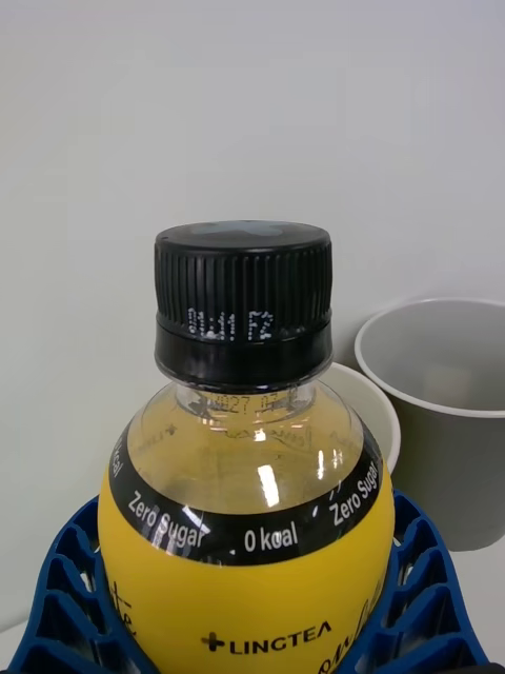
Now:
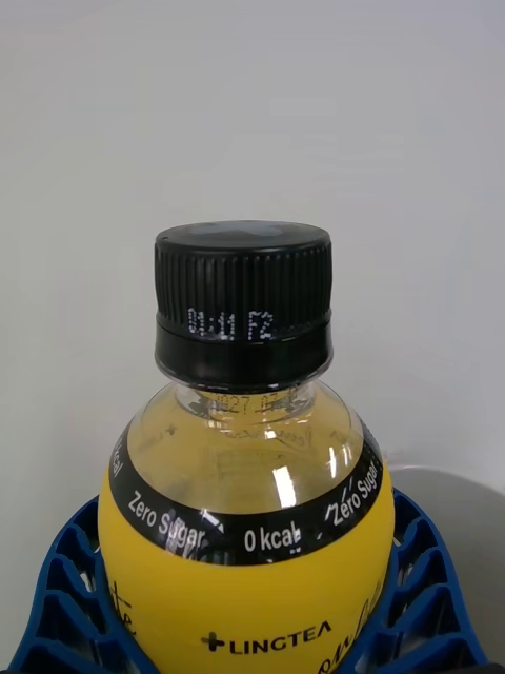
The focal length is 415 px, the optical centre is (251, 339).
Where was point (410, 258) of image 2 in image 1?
[420, 111]
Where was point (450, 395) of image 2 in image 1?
[476, 239]
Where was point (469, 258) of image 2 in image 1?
[478, 109]
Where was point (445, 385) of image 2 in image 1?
[470, 230]
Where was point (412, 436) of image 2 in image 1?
[443, 276]
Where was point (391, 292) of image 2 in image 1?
[406, 140]
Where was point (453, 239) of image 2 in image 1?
[460, 92]
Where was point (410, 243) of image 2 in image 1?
[419, 98]
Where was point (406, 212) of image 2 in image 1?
[413, 71]
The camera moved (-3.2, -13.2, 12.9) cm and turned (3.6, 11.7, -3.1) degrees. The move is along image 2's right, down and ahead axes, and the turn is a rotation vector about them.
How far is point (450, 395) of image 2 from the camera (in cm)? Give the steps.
In image 1: (476, 239)
Lens distortion: small
With the camera's turn undone = (476, 239) rotated by (-3.6, -11.7, 3.1) degrees = (378, 282)
Parallax in y = 282 - 395 = -113 px
Pixels from centre = 282 - 339 = -57 px
Depth = (focal length * move down - pixels from centre * move ahead) / parallax = (415 * (-13.2) - (-57) * 12.9) / (-113) = (-5478 - (-735.3)) / (-113) = -4742.7 / (-113) = 42.0 cm
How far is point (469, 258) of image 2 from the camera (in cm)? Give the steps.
In image 1: (478, 109)
Lens distortion: small
With the camera's turn undone = (478, 109) rotated by (-3.6, -11.7, 3.1) degrees = (383, 168)
Parallax in y = 168 - 258 = -90 px
Pixels from centre = 168 - 339 = -171 px
Depth = (focal length * move down - pixels from centre * move ahead) / parallax = (415 * (-13.2) - (-171) * 12.9) / (-90) = (-5478 - (-2205.9)) / (-90) = -3272.1 / (-90) = 36.4 cm
